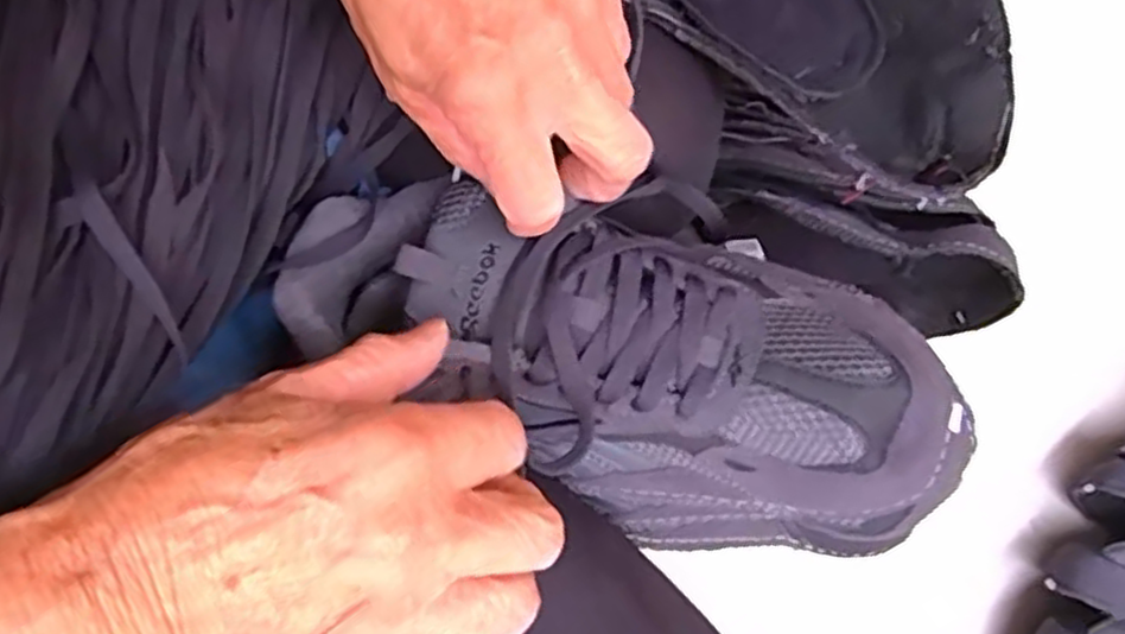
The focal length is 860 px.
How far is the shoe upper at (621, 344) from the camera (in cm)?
32.2
